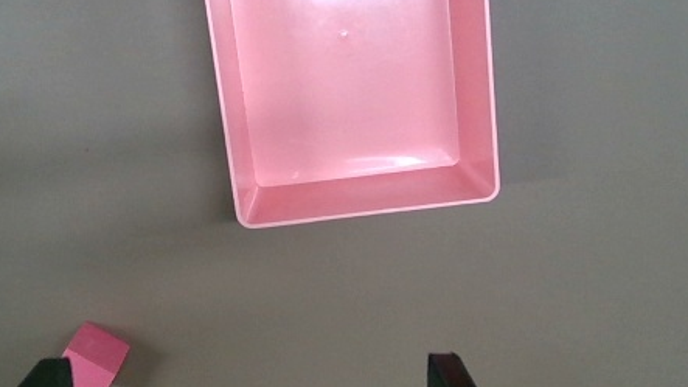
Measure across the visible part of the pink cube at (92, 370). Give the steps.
Real span ≈ 5.8 cm
Edges: (64, 354), (111, 381)
Span in pixels = √((111 − 64)² + (381 − 354)²) = 54 px
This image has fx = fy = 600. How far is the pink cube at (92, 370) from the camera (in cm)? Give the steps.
Distance = focal length × real span ÷ span in pixels = 600 × 5.8 ÷ 54 = 64.4 cm
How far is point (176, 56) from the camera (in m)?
0.625
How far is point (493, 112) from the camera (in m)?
0.531
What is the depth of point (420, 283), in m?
0.672
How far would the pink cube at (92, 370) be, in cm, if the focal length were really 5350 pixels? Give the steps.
Distance = focal length × real span ÷ span in pixels = 5350 × 5.8 ÷ 54 = 574.6 cm
